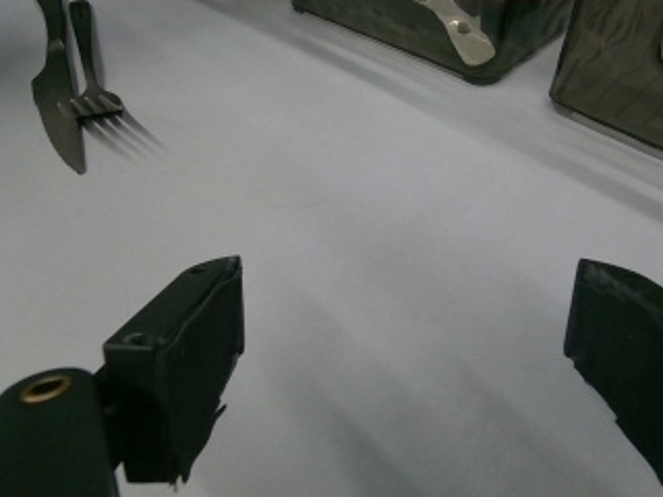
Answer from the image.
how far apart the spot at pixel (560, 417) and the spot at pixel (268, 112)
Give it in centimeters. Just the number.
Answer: 17.3
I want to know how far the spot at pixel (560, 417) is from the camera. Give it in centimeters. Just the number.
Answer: 11.1
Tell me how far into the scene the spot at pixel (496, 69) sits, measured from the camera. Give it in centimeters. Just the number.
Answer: 20.0
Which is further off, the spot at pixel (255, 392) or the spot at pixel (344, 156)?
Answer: spot at pixel (344, 156)
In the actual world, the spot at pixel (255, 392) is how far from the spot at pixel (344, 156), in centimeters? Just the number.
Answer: 10.1
